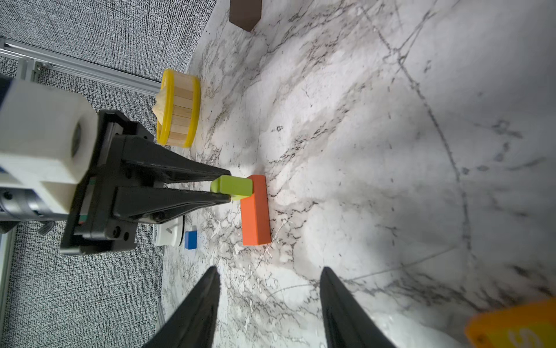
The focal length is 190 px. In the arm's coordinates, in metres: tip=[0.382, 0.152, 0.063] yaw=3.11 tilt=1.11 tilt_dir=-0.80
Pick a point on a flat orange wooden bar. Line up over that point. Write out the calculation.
Flat orange wooden bar: at (255, 215)
Where the gripper would land: (333, 262)
Offset right in the image ≈ -0.069 m
Offset up in the image ≈ 0.027 m
Image right, in the arm's axes = (cos(yaw), sin(yaw)) = (cos(3.11), sin(3.11)) = (-1.000, 0.032)
Image up, in the arm's axes = (-sin(yaw), cos(yaw)) = (-0.032, -1.000)
Move = offset right · image right + offset up · image up = -0.069 · (-1.000, 0.032) + 0.027 · (-0.032, -1.000) = (0.068, -0.029) m
New position = tip + move = (0.382, 0.152) + (0.068, -0.029) = (0.450, 0.123) m
Length of the move = √(0.068² + (-0.029)²) = 0.074 m
Already lined up (within 0.02 m)? 0.074 ≥ 0.02, so no
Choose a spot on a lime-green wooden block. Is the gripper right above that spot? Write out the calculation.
Lime-green wooden block: at (239, 185)
Where the gripper would land: (333, 262)
Offset right in the image ≈ -0.071 m
Offset up in the image ≈ 0.051 m
Image right, in the arm's axes = (cos(yaw), sin(yaw)) = (cos(3.11), sin(3.11)) = (-1.000, 0.032)
Image up, in the arm's axes = (-sin(yaw), cos(yaw)) = (-0.032, -1.000)
Move = offset right · image right + offset up · image up = -0.071 · (-1.000, 0.032) + 0.051 · (-0.032, -1.000) = (0.069, -0.053) m
New position = tip + move = (0.382, 0.152) + (0.069, -0.053) = (0.451, 0.099) m
Length of the move = √(0.069² + (-0.053)²) = 0.087 m
Lined up (within 0.02 m)? 0.087 ≥ 0.02, so no
